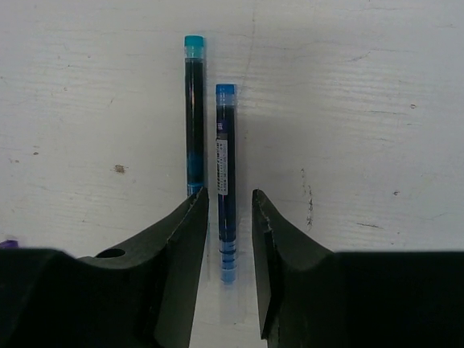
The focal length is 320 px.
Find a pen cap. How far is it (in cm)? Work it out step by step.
Position in the image: (195, 43)
Endpoints: (194, 35), (194, 58)
Apparent span = 58 - 35 = 23 px
Physical span ≈ 1.1 cm
Depth = focal length * physical span / apparent span = 320 * 1.1 / 23 = 15.3 cm
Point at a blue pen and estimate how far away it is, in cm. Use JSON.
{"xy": [224, 92], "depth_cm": 16.2}
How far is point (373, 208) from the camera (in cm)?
16.9
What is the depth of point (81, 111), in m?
0.182
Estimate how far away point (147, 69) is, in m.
0.170
